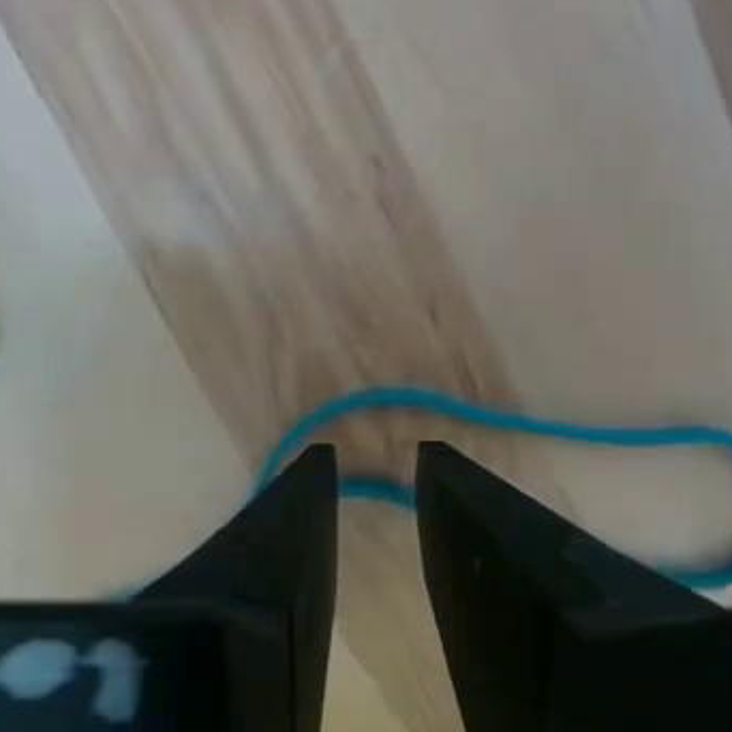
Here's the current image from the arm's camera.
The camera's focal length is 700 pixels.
| depth of the loop narrows at pixel (367, 493) | 0.12 meters. |
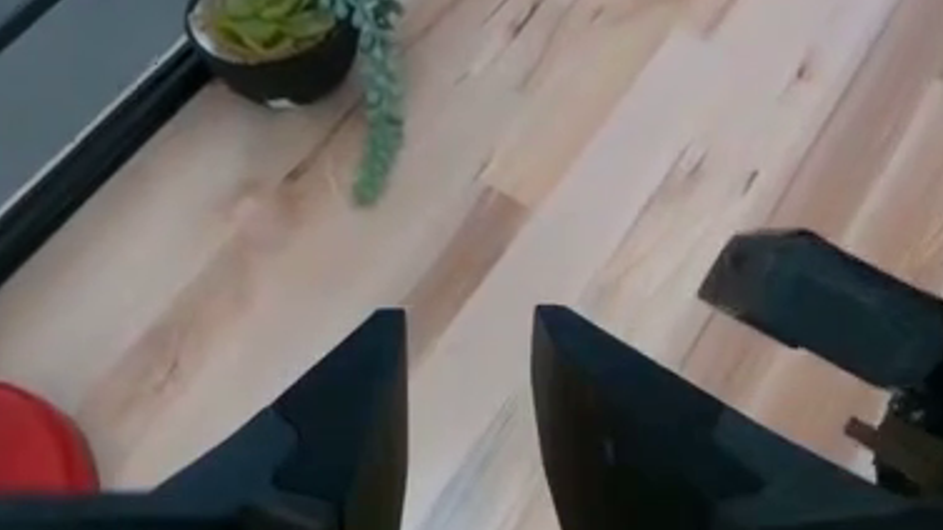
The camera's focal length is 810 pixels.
| depth of the small potted plant at pixel (273, 8) | 0.43 meters. |
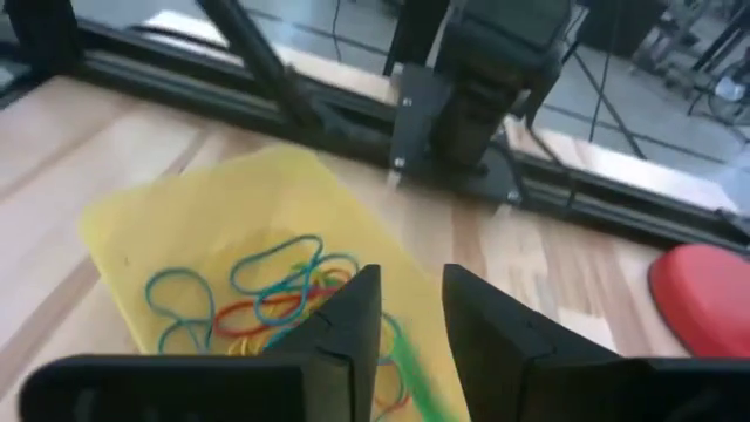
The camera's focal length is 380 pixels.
| depth of the yellow translucent bin at pixel (176, 223) | 0.21 meters. |
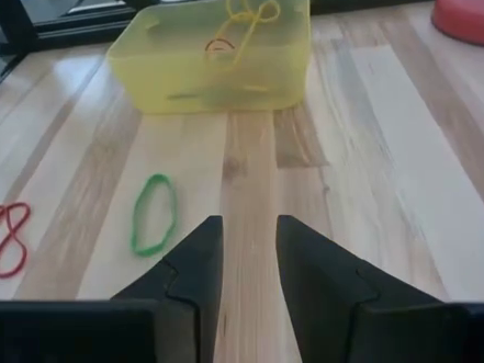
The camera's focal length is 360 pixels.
| depth of the bin at pixel (214, 57) | 0.31 meters. |
